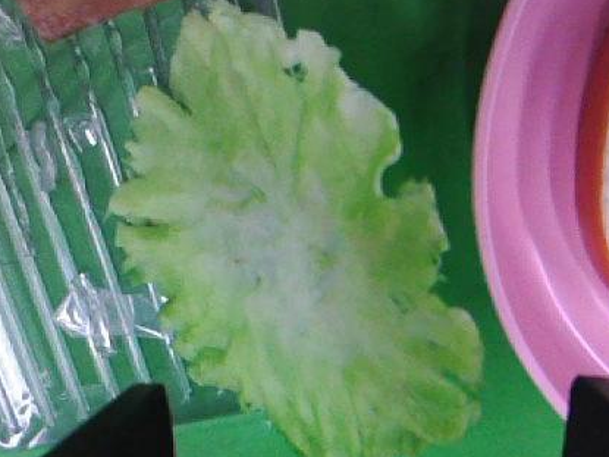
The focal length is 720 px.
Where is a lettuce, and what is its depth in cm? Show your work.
Pixel: (298, 274)
Opposite edges: (179, 39), (399, 456)
Apparent size = sqrt((399 - 179)**2 + (456 - 39)**2) = 471 px
Actual size ~ 10.8 cm
Distance from the camera = focal length * actual size / apparent size = 720 * 10.8 / 471 = 16.5 cm
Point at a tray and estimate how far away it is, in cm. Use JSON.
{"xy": [24, 328], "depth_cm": 21.7}
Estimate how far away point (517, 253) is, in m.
0.186
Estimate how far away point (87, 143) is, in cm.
20.0
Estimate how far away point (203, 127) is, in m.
0.179
